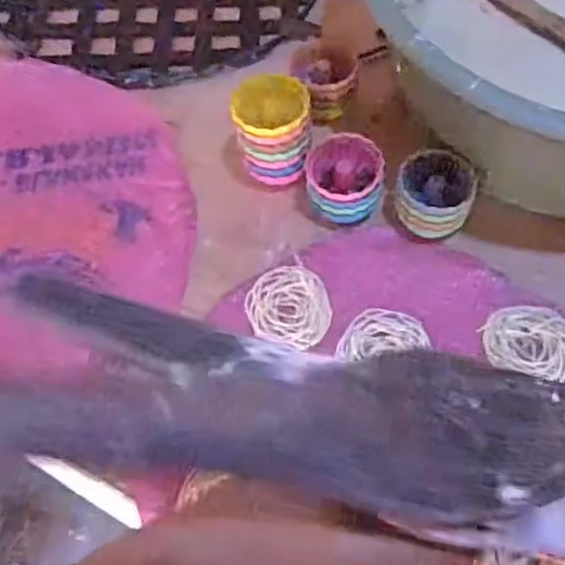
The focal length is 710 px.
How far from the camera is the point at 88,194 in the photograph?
2.066 ft

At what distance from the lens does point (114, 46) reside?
709 mm

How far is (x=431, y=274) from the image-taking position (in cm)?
57.5

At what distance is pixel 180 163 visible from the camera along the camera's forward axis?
2.089 feet

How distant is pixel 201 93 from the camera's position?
66.4 cm

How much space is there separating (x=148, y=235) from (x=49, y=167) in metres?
0.122

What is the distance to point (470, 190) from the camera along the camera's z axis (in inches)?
21.78

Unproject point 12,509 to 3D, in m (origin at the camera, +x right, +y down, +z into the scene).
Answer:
(-0.506, 0.425, 1.451)

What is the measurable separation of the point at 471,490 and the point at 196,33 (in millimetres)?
595

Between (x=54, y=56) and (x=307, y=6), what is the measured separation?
258mm

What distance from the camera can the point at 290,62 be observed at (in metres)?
0.633

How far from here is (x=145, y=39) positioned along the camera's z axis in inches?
28.01

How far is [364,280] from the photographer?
576mm

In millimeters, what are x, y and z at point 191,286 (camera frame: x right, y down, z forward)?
(-70, 0, 582)

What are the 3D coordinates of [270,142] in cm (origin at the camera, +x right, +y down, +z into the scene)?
(-0.8, -11.4, 56.0)
